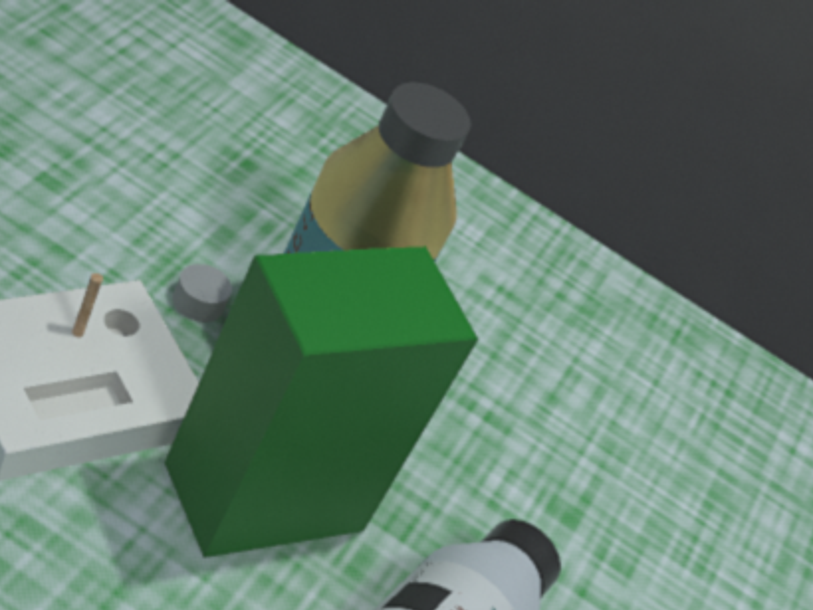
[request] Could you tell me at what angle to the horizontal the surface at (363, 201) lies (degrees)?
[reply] 62
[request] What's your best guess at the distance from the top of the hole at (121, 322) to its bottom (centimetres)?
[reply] 1
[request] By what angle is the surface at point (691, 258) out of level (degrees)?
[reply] 90
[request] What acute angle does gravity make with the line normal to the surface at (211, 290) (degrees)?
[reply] 0
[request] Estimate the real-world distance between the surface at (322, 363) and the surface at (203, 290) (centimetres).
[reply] 15
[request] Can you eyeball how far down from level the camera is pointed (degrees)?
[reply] 40
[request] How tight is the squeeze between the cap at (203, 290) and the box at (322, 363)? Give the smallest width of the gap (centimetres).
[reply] 6
